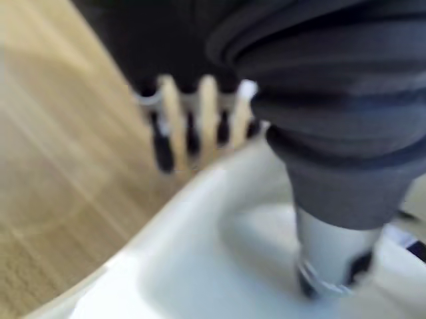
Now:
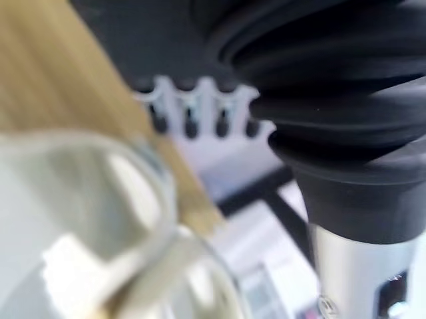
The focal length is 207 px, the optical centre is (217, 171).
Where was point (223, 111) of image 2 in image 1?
on the gripper
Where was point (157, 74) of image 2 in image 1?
on the gripper
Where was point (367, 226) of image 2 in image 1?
on the gripper
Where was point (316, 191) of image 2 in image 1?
on the gripper
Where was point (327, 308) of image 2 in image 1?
moved
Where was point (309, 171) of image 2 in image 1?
on the gripper
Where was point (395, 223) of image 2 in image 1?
on the gripper
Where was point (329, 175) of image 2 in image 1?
on the gripper
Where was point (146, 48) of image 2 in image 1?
on the gripper
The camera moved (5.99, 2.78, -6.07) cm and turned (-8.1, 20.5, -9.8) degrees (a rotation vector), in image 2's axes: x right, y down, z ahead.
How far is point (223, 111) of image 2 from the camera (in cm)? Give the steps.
Match in image 1: it moves with the camera, so can't triangulate
Depth by eye ≈ 14.4 cm
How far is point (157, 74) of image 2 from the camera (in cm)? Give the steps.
Match in image 1: it moves with the camera, so can't triangulate
Depth by eye ≈ 8.8 cm
